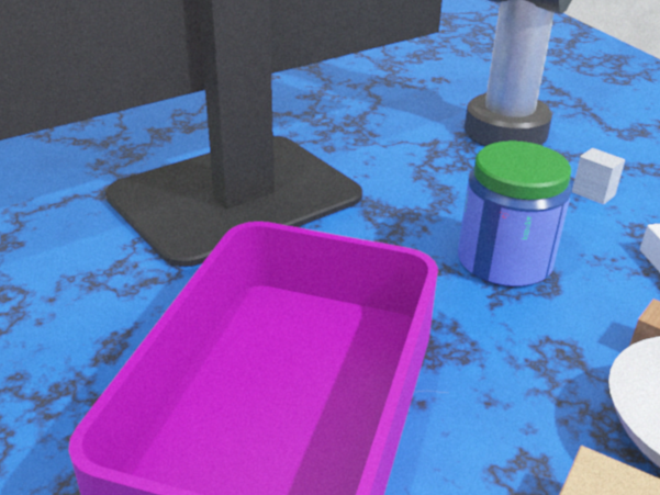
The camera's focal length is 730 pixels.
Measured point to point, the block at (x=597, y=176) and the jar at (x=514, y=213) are 8 inches apart.
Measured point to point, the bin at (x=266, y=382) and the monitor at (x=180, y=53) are 12 inches apart.
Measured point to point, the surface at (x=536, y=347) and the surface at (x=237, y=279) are 10 inches apart.
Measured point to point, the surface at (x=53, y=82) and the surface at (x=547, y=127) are 21 inches apart.
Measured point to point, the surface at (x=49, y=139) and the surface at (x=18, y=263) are 10 inches apart.
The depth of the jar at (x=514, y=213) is 23 inches.
